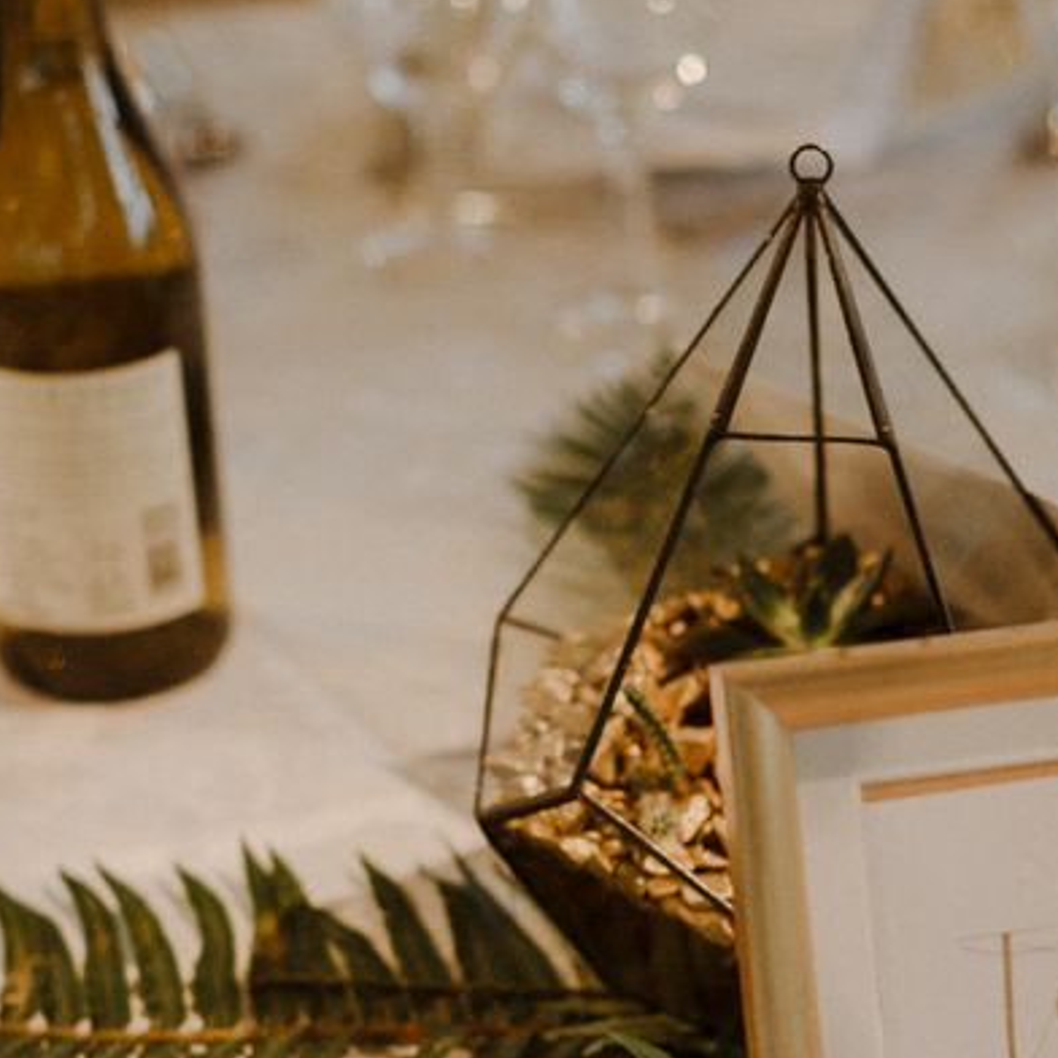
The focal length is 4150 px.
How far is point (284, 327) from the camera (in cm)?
153.6
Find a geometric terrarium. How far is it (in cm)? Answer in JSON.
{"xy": [727, 570], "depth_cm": 109.6}
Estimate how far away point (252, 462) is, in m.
1.441
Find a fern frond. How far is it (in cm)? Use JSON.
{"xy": [268, 1029], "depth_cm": 109.2}
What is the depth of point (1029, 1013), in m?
0.928
